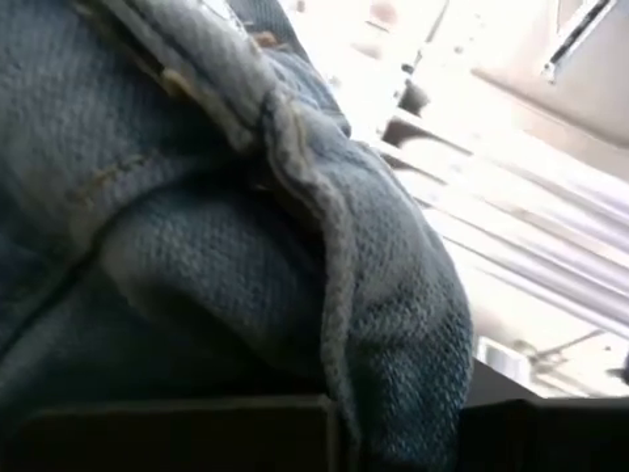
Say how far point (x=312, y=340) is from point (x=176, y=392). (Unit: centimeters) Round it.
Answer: 3cm
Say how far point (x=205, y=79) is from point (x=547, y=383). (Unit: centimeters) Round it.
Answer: 335cm
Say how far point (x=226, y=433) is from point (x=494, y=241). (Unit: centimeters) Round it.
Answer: 167cm
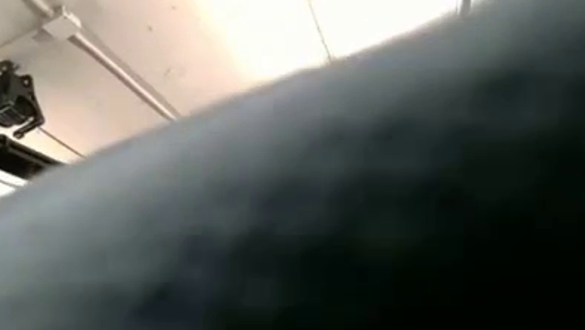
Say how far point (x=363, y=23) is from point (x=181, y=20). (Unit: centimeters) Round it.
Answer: 92cm
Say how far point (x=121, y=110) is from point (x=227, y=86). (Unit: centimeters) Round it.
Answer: 60cm
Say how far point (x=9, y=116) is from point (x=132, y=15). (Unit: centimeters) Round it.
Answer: 71cm
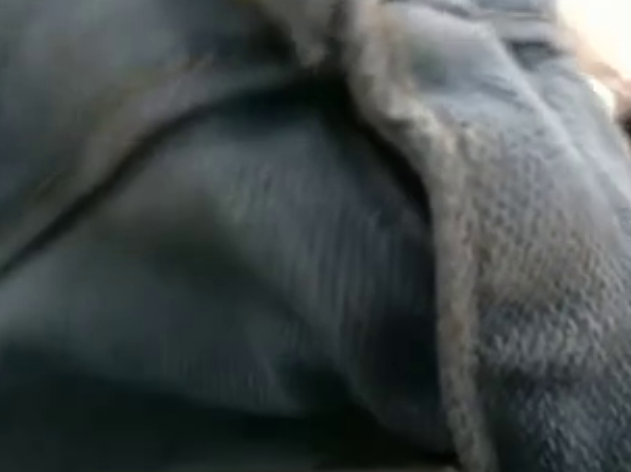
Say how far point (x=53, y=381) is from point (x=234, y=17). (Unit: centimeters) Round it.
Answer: 5cm
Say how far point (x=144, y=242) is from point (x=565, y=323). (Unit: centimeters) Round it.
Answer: 5cm
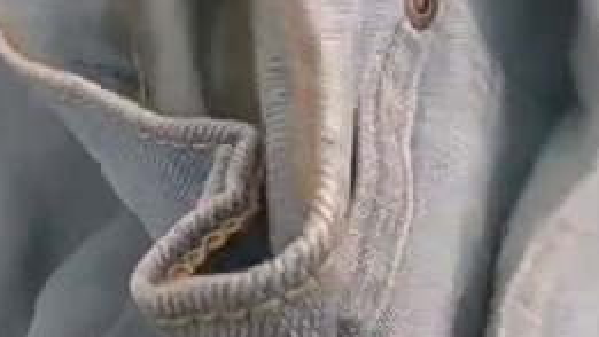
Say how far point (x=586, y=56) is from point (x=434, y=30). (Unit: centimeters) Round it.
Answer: 4cm
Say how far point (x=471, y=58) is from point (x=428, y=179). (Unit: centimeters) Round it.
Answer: 3cm
